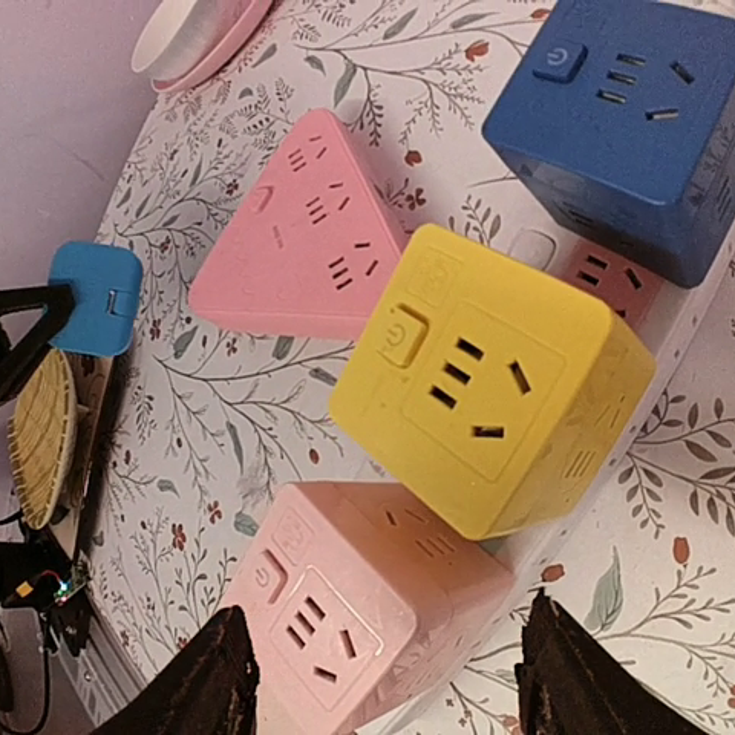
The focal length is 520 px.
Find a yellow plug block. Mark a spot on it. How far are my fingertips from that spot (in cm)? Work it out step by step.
Where the fingertips would meet: at (387, 631), depth: about 9.3 cm
Yellow plug block: at (492, 383), depth: about 11.1 cm
Ahead = object depth - fingertip depth = 11.1 - 9.3 = 1.8 cm
Right of the fingertips: about 2.3 cm
Down from the fingertips: about -4.8 cm
Straight-line distance = sqrt(ahead^2 + right^2 + down^2) = sqrt(1.8^2 + 2.3^2 + (-4.8)^2) = 5.6 cm
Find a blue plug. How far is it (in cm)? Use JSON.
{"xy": [625, 118], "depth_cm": 10.3}
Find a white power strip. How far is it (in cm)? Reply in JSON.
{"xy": [676, 314], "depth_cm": 14.3}
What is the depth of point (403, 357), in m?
0.125
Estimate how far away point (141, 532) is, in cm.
34.9
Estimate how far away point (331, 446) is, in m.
0.254
